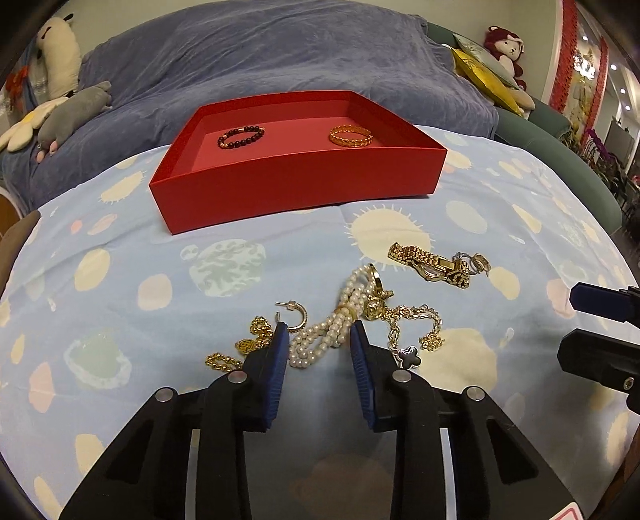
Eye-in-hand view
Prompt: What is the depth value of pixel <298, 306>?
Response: 13.8 cm.

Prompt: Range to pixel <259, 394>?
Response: 7.1 cm.

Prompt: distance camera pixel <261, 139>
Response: 28.7 cm.

